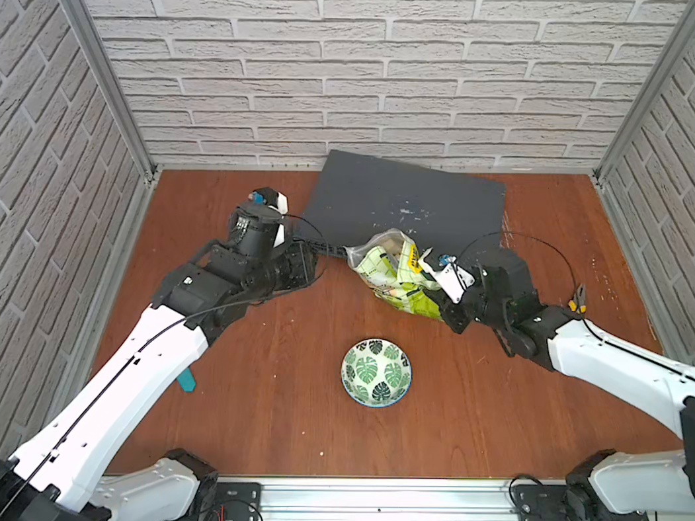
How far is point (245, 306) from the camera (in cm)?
55.0
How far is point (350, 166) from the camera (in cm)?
120.2
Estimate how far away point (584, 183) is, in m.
1.215
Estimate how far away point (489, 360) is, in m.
0.914
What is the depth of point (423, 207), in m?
1.107
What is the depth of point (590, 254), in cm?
107.8
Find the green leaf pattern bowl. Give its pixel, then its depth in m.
(377, 373), 0.890 m
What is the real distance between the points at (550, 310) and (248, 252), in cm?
41.8
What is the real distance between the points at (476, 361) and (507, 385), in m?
0.067
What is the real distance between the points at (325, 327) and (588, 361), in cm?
51.6
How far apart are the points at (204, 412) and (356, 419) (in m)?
0.271
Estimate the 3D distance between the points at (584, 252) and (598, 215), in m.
0.129
